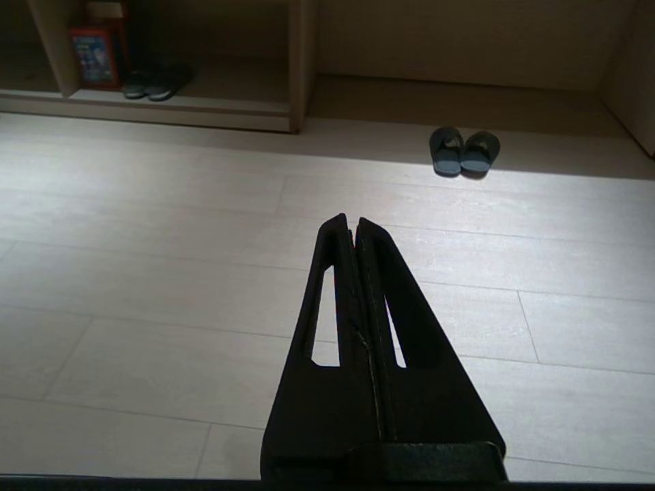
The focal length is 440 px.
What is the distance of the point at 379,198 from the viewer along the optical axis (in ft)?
4.12

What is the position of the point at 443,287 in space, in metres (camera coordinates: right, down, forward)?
(0.266, 0.095, 1.015)

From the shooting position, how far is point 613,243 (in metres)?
1.15

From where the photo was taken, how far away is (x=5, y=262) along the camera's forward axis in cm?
100.8

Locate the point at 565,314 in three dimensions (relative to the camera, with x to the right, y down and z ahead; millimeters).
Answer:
(519, 151, 967)

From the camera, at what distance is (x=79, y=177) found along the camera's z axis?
1.27 meters

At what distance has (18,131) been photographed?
1447 millimetres

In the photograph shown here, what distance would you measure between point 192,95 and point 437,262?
3.411 ft

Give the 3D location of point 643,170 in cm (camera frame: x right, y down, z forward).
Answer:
(100.3, -24.0, 140.9)

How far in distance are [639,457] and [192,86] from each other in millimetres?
1619

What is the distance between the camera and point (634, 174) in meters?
1.39

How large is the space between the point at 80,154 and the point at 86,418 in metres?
0.92

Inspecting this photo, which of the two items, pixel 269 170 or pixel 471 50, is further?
pixel 471 50

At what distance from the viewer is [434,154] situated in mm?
1420

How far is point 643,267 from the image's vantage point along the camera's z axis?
1085 millimetres

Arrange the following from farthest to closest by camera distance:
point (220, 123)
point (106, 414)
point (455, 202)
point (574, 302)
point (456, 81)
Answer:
point (456, 81) → point (220, 123) → point (455, 202) → point (574, 302) → point (106, 414)

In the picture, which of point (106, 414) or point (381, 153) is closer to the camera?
point (106, 414)

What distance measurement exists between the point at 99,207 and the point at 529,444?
1.13 meters

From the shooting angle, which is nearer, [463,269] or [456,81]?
[463,269]

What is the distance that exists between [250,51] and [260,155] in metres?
0.68

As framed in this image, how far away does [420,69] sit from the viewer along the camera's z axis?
183.4cm

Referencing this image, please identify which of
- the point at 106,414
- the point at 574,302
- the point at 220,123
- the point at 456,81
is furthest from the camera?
the point at 456,81

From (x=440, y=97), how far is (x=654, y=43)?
27.71 inches
